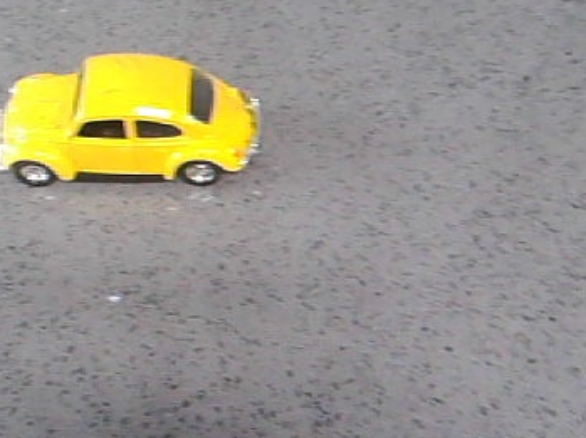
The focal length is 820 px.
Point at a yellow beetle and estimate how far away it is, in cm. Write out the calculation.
Pixel: (135, 113)
Opposite edges: (124, 54), (124, 173)
Apparent size = 173 − 54 = 119 px
Real size ≈ 4.6 cm
Depth = focal length × real size / apparent size = 820 × 4.6 / 119 = 31.7 cm
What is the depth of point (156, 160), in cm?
32.9
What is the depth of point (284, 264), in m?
0.319
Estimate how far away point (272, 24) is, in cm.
38.6
